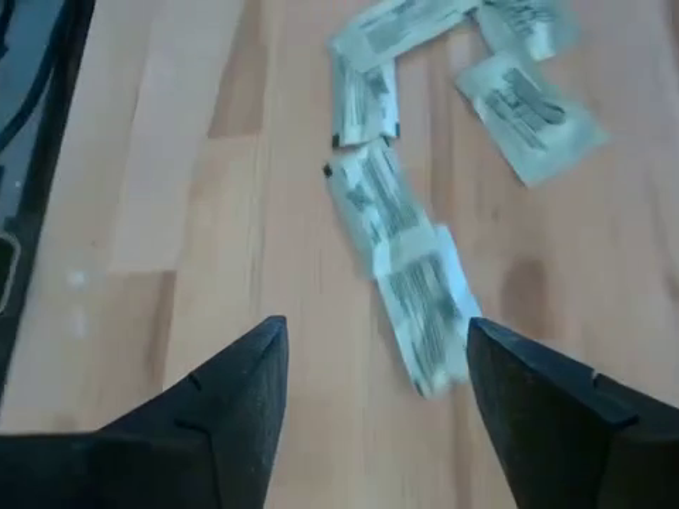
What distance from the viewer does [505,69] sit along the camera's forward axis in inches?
7.85

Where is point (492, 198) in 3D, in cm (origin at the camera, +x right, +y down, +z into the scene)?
(6.2, -2.3, 18.7)

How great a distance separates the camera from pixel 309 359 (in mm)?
190

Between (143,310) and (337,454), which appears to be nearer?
(337,454)

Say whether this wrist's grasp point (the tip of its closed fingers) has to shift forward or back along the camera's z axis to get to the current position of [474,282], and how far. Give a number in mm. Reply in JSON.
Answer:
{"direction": "forward", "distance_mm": 70}

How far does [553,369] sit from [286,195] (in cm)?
15.9

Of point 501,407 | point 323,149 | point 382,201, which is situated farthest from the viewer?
point 323,149

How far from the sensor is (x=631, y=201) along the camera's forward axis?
0.17 m

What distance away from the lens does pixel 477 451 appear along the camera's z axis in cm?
16.2

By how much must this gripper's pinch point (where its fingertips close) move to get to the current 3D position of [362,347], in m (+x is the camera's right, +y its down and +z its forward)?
(-0.002, 0.018, 0.076)

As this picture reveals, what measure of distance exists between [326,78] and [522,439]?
0.20 metres

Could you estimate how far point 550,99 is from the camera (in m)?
0.19

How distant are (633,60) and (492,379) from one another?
0.17 m

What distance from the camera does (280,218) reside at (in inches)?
8.39

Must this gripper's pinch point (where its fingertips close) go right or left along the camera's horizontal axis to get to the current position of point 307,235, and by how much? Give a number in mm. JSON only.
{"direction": "left", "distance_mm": 25}

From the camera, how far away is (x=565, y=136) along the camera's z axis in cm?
18.3

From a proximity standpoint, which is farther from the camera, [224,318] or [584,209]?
[224,318]

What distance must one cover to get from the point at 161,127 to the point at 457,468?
22.1 centimetres

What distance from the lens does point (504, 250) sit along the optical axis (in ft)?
0.59

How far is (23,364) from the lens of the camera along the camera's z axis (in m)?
0.23

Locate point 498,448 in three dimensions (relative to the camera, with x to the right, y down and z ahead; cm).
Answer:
(3.2, 3.8, 9.1)

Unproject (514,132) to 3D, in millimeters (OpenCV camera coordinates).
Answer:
(72, -51, 190)

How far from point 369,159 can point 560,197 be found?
8.0 cm

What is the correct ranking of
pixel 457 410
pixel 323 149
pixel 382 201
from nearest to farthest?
pixel 457 410
pixel 382 201
pixel 323 149

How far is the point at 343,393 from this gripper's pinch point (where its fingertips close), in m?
0.08

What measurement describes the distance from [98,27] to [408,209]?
0.25m

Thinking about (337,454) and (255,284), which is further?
(255,284)
